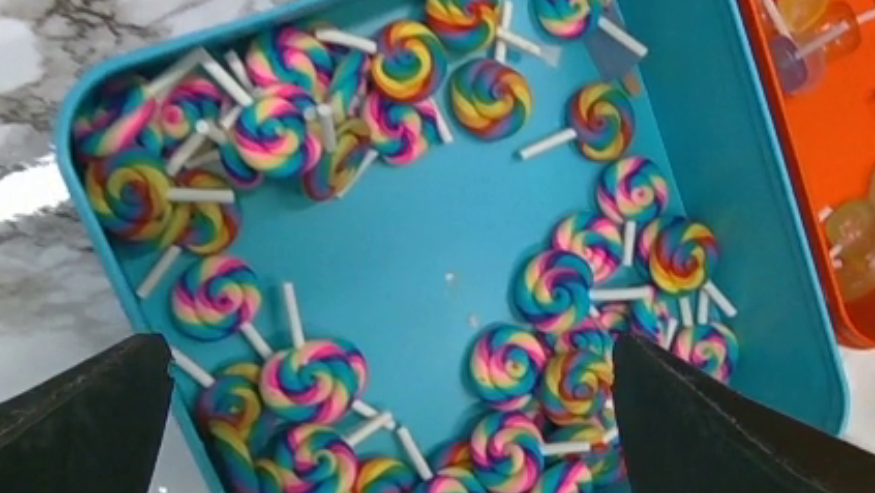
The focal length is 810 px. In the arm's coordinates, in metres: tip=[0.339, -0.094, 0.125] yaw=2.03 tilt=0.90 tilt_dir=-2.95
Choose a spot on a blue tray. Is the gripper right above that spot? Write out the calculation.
Blue tray: at (400, 268)
Where the gripper would land: (292, 310)
Gap right in the picture ≈ 0.036 m
Gap up in the picture ≈ 0.012 m
Picture right, in the arm's axes = (cos(yaw), sin(yaw)) = (cos(2.03), sin(2.03)) = (-0.443, 0.896)
Picture up, in the arm's axes = (-sin(yaw), cos(yaw)) = (-0.896, -0.443)
Move = gap right × picture right + gap up × picture up = 0.036 × (-0.443, 0.896) + 0.012 × (-0.896, -0.443) = (-0.027, 0.027) m
New position = tip + move = (0.339, -0.094) + (-0.027, 0.027) = (0.312, -0.067) m
Length of the move = √((-0.027)² + 0.027²) = 0.038 m
Lined up (within 0.02 m)? 0.038 ≥ 0.02, so no
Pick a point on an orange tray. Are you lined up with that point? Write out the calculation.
Orange tray: at (836, 129)
Where the gripper would land: (292, 310)
Gap right in the picture ≈ 0.212 m
Gap up in the picture ≈ 0.064 m
Picture right, in the arm's axes = (cos(yaw), sin(yaw)) = (cos(2.03), sin(2.03)) = (-0.443, 0.896)
Picture up, in the arm's axes = (-sin(yaw), cos(yaw)) = (-0.896, -0.443)
Move = gap right × picture right + gap up × picture up = 0.212 × (-0.443, 0.896) + 0.064 × (-0.896, -0.443) = (-0.151, 0.162) m
New position = tip + move = (0.339, -0.094) + (-0.151, 0.162) = (0.188, 0.068) m
Length of the move = √((-0.151)² + 0.162²) = 0.221 m
Lined up (within 0.02 m)? 0.221 ≥ 0.02, so no
